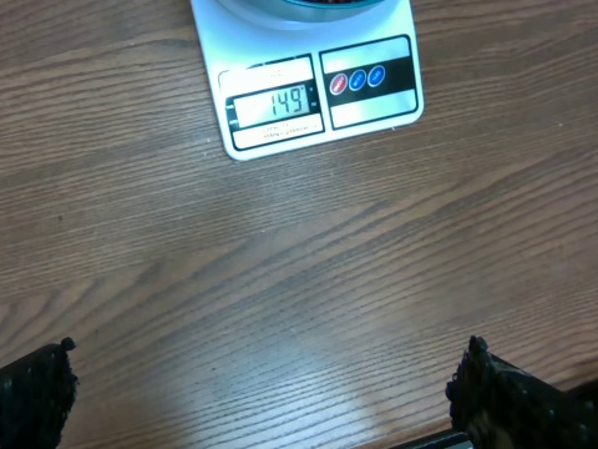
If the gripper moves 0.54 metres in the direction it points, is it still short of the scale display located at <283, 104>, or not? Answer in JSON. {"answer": false}
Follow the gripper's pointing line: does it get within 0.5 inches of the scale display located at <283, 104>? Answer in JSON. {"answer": false}
